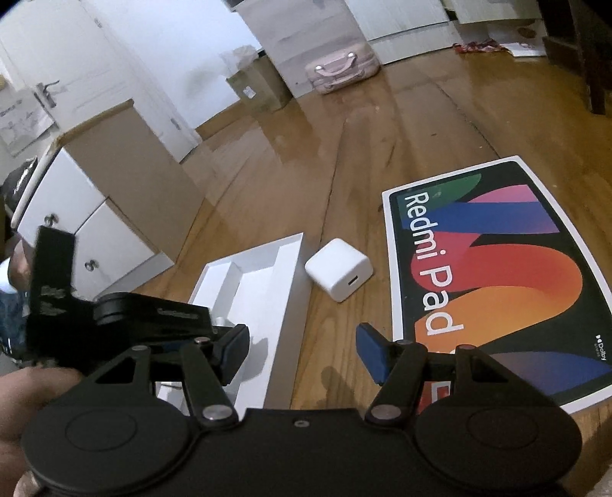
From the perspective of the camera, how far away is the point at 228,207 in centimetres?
60.6

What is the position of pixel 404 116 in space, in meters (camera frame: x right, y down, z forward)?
(0.207, -0.304, 0.497)

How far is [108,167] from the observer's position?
0.444 meters

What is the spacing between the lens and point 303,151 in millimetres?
616

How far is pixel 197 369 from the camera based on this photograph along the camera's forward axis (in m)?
0.074

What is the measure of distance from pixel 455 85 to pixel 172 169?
0.752 metres

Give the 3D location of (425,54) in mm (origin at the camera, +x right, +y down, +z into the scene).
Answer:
(515, -883, 868)

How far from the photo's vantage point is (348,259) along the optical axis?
0.261 metres

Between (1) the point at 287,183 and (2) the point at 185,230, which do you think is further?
(2) the point at 185,230

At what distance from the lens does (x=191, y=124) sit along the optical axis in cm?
174.9

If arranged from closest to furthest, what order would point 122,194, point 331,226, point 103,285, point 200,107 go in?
point 331,226 → point 122,194 → point 103,285 → point 200,107

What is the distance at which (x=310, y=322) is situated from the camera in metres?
0.278

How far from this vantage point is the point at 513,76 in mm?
429

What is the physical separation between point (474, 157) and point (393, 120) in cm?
24.7

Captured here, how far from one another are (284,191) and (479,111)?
398 mm

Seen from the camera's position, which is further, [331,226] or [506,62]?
[506,62]

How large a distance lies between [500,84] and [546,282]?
0.575m

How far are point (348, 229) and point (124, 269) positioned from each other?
48.6 centimetres

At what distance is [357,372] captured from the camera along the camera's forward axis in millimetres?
216

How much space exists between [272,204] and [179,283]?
22.1cm

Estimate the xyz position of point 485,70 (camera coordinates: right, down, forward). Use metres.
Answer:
(0.496, -0.530, 0.516)

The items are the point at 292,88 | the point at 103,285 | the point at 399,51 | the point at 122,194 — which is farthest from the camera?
the point at 292,88

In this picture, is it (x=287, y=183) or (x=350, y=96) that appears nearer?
(x=287, y=183)
